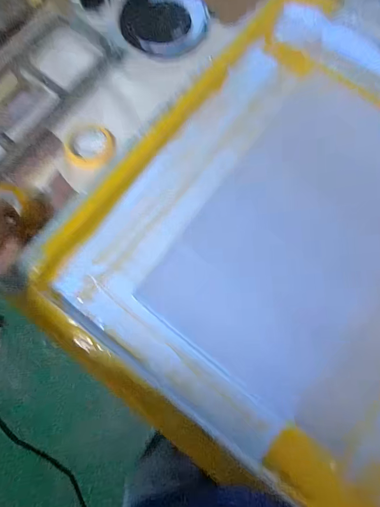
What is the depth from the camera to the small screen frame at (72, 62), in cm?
65.7
